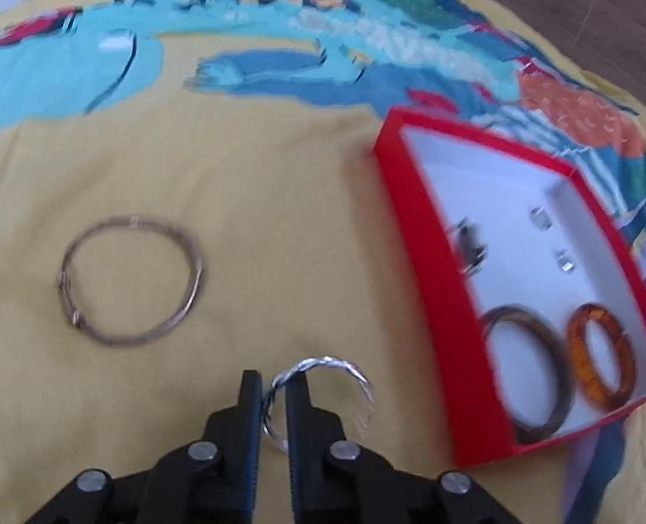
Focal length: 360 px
Prompt: Who's farther from the camera here, the yellow bedspread seen at 221,173 or the surface at 196,468?
Response: yellow bedspread seen at 221,173

Prompt: Of the two, the surface at 42,114 and the red box seen at 428,266, which is closest to the camera?
Response: red box seen at 428,266

Prompt: Verify: the surface at 420,39 has smaller depth from the camera than the surface at 129,190. (yes/no)
Response: No.

Prompt: Distance of the surface at 207,180 from the lens in cm? Digits only.
Response: 19.0

Prompt: Estimate the camera's range to the surface at 516,114. In cm, please. Digits only.
Response: 41.5

